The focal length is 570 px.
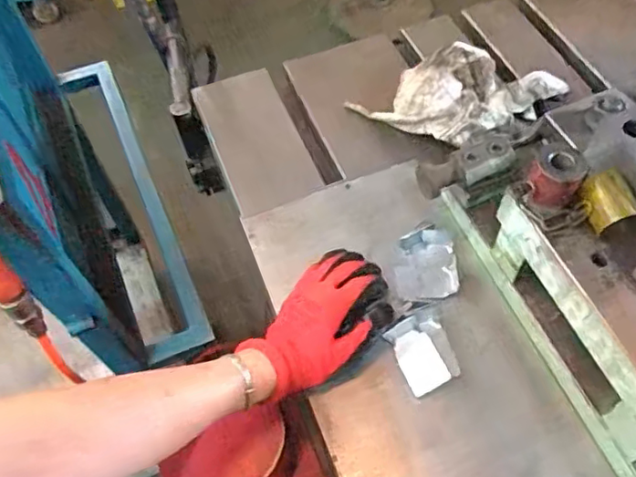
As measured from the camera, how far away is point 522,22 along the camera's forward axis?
0.833 meters

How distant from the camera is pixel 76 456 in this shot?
0.378 metres

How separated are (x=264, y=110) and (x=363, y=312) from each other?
1.180ft

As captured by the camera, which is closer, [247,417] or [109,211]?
[247,417]

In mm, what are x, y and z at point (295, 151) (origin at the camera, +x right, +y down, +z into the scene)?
(-31, -119, 785)

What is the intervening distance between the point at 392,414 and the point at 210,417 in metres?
0.168

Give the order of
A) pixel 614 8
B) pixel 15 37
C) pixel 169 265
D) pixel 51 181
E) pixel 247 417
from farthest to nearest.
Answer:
pixel 169 265, pixel 51 181, pixel 15 37, pixel 614 8, pixel 247 417

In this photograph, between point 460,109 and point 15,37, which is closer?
point 460,109

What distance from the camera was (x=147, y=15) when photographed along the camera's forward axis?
2.485 ft

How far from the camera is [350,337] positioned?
1.691 ft

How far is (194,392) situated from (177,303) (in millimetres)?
1088

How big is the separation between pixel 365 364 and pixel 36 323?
29.7cm

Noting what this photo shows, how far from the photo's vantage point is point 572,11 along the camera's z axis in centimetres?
80.3

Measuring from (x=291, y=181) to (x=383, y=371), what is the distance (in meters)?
0.339

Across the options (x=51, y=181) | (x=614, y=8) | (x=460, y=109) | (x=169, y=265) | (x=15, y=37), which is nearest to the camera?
(x=460, y=109)

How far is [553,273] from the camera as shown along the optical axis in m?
0.476

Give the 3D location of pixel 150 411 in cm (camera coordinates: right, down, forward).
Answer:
(-11.8, 12.3, 41.8)

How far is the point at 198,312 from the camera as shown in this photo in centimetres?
149.9

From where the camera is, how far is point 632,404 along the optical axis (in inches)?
16.81

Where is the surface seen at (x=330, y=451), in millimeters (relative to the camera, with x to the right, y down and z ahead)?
(12, 189, 513)

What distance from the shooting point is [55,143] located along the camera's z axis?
1.155m

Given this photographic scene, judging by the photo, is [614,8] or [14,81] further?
[14,81]

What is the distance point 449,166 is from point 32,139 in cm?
88.6
